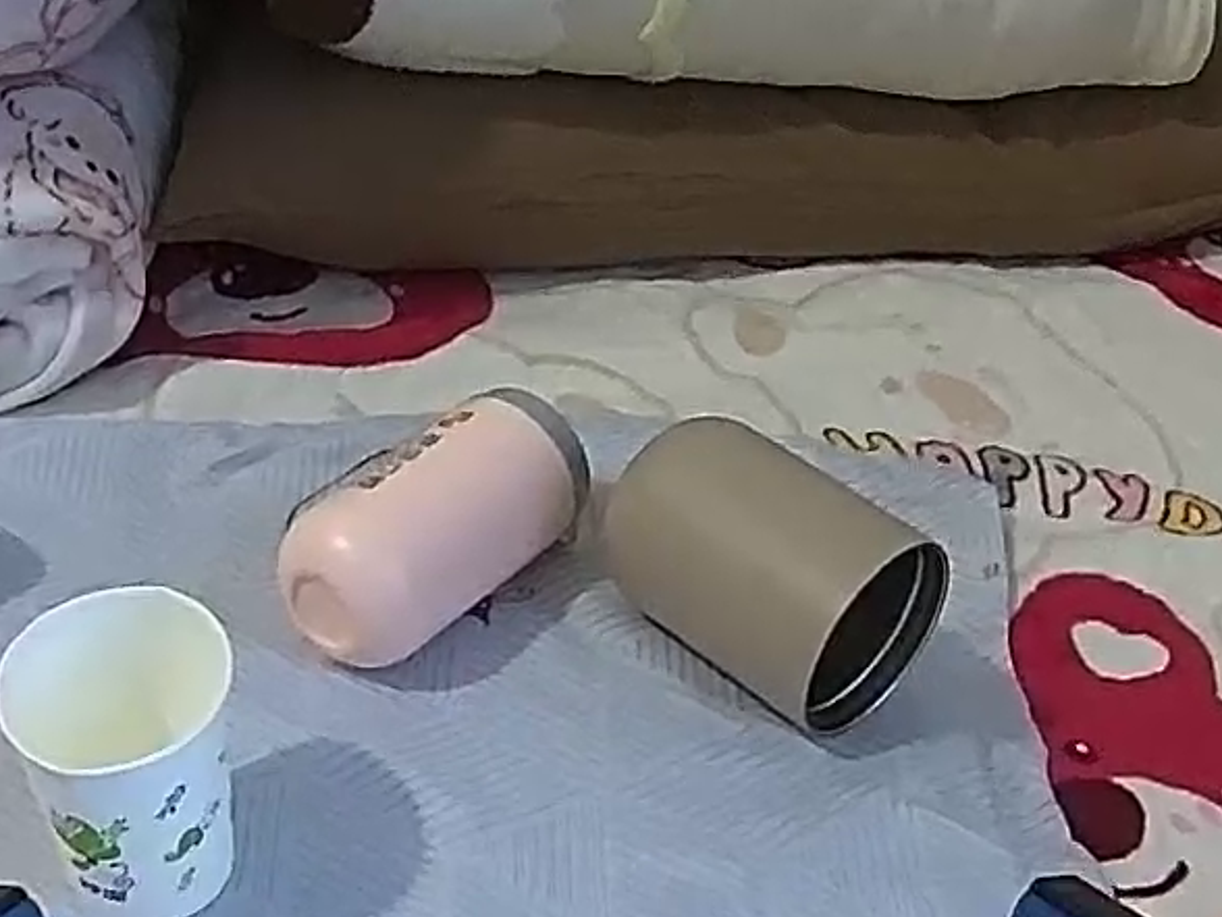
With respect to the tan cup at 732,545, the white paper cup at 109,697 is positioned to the left in the frame.
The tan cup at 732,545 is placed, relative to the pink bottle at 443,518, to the right in this shot.
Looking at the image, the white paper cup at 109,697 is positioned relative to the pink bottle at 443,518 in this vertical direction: down.
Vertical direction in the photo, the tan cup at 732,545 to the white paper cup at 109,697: down.
